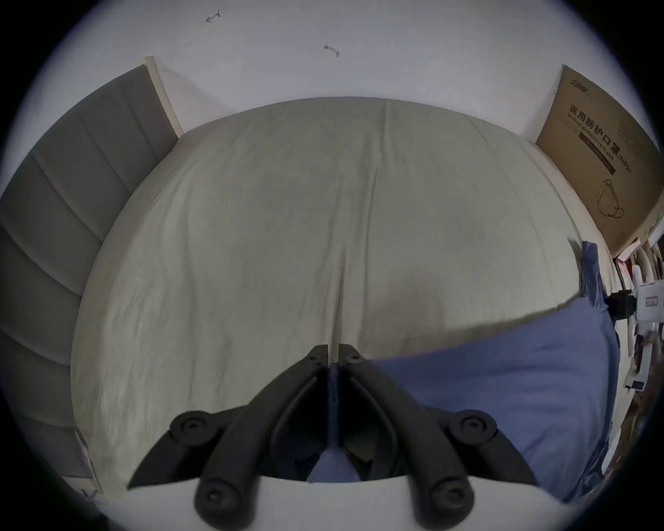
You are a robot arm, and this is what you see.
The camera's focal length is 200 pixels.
Prompt: How far away from the viewer does the spot at pixel [350, 149] sit (m)?
Response: Around 0.287 m.

Prompt: Checking: how far is the spot at pixel [439, 112] from my camera right now (m)?
Response: I'd estimate 0.424 m.

Prompt: Can you estimate how far the spot at pixel [471, 233] is from the spot at pixel [298, 172] (m)?
Response: Best guess: 0.246 m.

Prompt: Tell me how much more distant the spot at pixel [298, 172] is than the spot at pixel [471, 233]. (in m)
Response: Depth difference is 0.062 m.

Prompt: What's the distance to the spot at pixel [384, 219] from the camera position (m)?
Response: 0.212 m.

